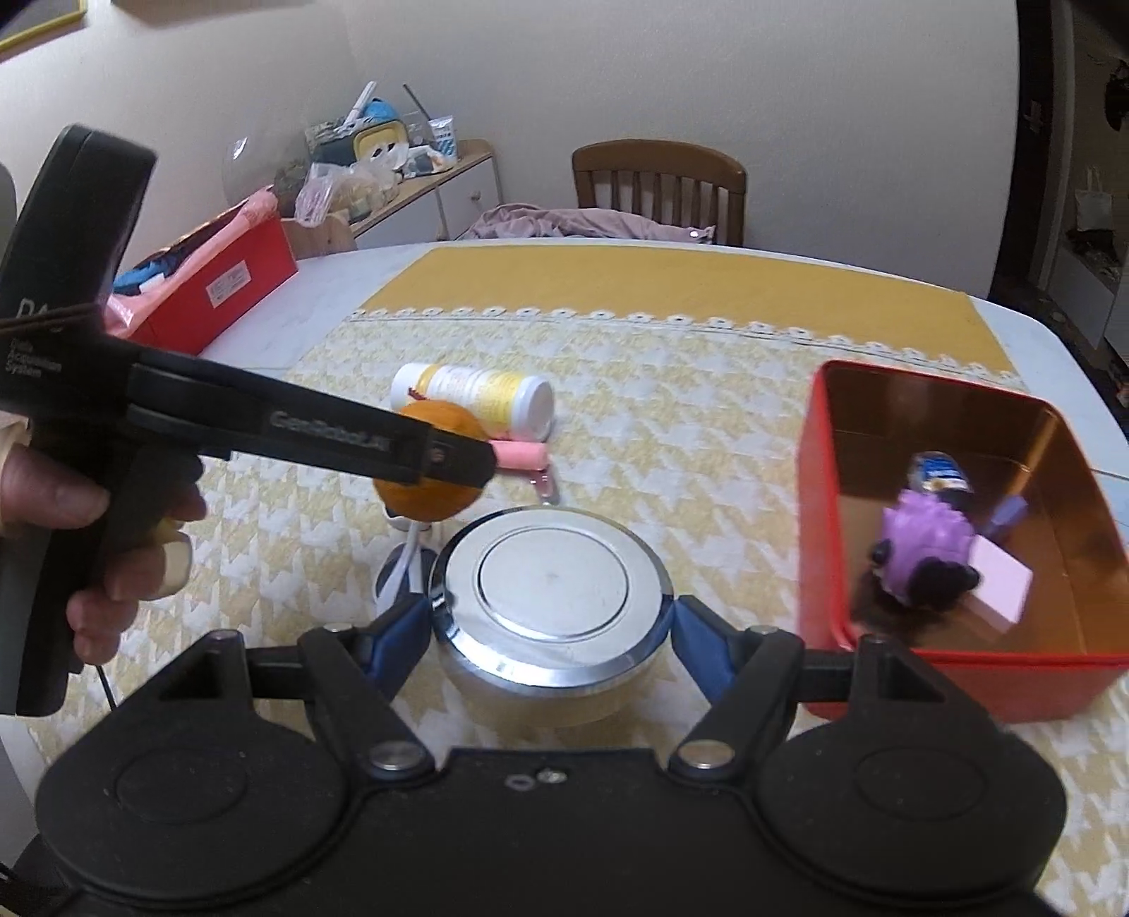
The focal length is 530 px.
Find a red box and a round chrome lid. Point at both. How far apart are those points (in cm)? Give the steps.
Red box: pixel (868, 418), depth ≈ 28.4 cm
Round chrome lid: pixel (547, 599), depth ≈ 13.0 cm
Offset in the image plane ≈ 20.9 cm
Depth offset = 28.4 - 13.0 = 15.4 cm
Distance = √(offset in the image plane² + depth offset²) = √(20.9² + 15.4²) = 26.0 cm
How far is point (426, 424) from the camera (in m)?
0.14
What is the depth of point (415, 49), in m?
0.95
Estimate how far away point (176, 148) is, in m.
0.60
